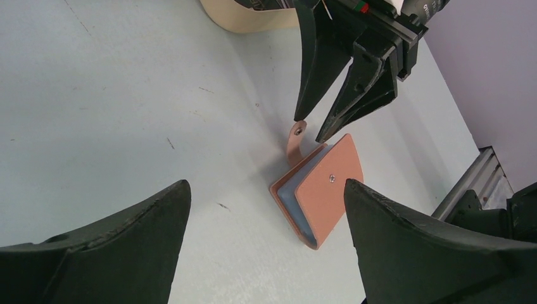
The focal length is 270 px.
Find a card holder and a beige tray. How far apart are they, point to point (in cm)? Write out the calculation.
Card holder: pixel (306, 192), depth ≈ 24.6 cm
Beige tray: pixel (243, 20), depth ≈ 28.1 cm
Offset across the image ≈ 18.4 cm
Depth offset = 28.1 − 24.6 = 3.5 cm
Total distance = √(offset across the image² + depth offset²) = √(18.4² + 3.5²) = 18.7 cm
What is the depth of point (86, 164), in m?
0.196
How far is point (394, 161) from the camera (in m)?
0.409
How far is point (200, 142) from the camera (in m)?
0.250
